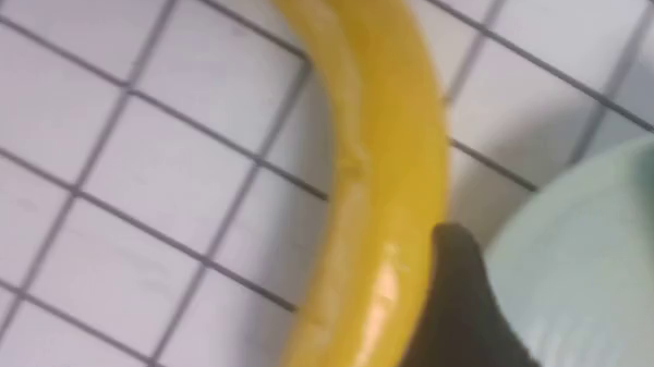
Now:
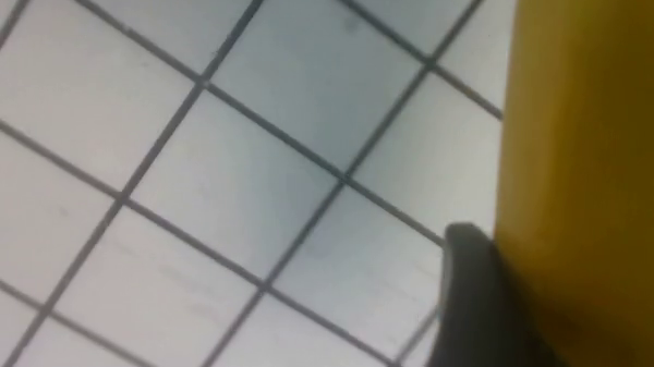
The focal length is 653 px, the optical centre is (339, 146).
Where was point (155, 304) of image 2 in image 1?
[121, 283]
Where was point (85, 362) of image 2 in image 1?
[64, 338]
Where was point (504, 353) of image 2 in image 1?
on the gripper
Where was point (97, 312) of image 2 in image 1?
[72, 292]
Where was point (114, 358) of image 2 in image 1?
[89, 334]
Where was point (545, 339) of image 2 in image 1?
on the gripper
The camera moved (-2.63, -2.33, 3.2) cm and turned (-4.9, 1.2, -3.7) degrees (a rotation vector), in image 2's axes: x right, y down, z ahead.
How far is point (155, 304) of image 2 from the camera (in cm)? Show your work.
Same point in image 1: (121, 283)
Lens distortion: small
Corrected for the turn = (121, 283) rotated by (4.9, -1.2, 3.7) degrees = (102, 212)
Shift in y = 212 - 304 = -92 px
Pixels from centre = 212 - 146 = 66 px
Depth = (focal length · move down - pixels from centre · move ahead) / shift = (653 · (-2.33) - 66 · 3.2) / (-92) = (-1521.49 - 211.2) / (-92) = -1732.69 / (-92) = 18.8 cm
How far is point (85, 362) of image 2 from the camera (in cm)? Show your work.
Same point in image 1: (64, 338)
Lens distortion: small
Corrected for the turn = (64, 338) rotated by (4.9, -1.2, 3.7) degrees = (44, 262)
Shift in y = 262 - 362 = -100 px
Pixels from centre = 262 - 146 = 116 px
Depth = (focal length · move down - pixels from centre · move ahead) / shift = (653 · (-2.33) - 116 · 3.2) / (-100) = (-1521.49 - 371.2) / (-100) = -1892.69 / (-100) = 18.9 cm
